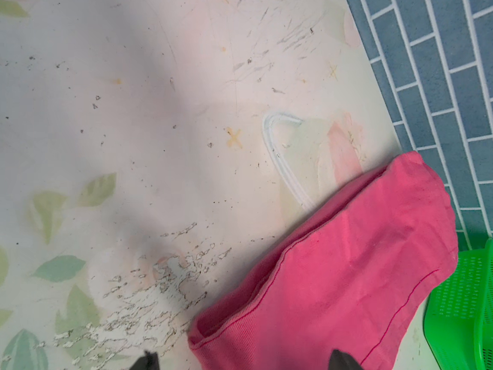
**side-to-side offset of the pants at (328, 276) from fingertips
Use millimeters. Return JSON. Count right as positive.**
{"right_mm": 102}

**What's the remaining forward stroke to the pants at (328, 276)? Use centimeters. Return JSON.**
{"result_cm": 20.7}

